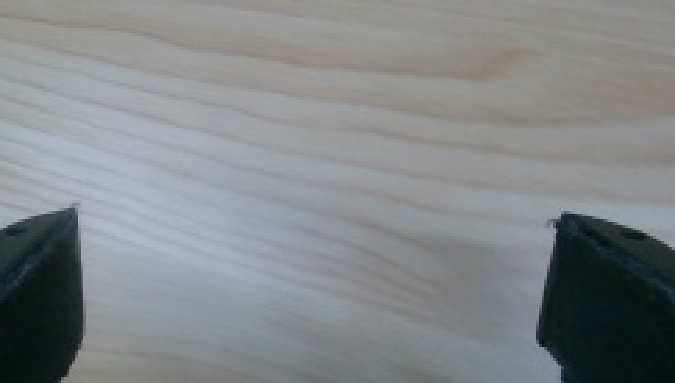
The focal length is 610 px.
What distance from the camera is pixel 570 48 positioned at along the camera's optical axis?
6.98 inches

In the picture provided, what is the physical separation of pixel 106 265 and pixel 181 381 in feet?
0.12

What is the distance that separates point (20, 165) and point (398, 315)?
0.362 ft

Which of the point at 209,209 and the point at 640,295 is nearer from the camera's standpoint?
the point at 640,295

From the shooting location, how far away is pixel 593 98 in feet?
0.55

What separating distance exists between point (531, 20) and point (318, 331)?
11.1cm

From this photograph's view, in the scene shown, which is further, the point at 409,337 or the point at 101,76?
the point at 101,76

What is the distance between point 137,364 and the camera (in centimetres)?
12.9

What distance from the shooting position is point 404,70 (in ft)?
0.57

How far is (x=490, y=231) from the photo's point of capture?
5.78 inches

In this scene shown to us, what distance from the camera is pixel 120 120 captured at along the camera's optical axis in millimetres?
167

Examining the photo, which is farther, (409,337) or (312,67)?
(312,67)

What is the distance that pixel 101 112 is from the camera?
0.17m

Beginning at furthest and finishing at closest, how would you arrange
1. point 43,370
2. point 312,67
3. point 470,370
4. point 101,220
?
point 312,67, point 101,220, point 470,370, point 43,370

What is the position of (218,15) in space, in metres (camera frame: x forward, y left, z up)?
(0.189, 0.038, 0.055)

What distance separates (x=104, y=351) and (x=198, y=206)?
4.2 cm

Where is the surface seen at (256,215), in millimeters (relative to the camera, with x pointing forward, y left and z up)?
(150, 20, -6)

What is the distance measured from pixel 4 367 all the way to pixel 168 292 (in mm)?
73

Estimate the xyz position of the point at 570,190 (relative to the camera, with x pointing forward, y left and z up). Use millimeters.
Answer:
(153, -55, 0)

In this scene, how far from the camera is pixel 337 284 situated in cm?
14.0

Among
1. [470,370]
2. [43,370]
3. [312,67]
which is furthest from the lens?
[312,67]

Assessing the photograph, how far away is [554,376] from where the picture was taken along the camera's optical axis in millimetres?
129
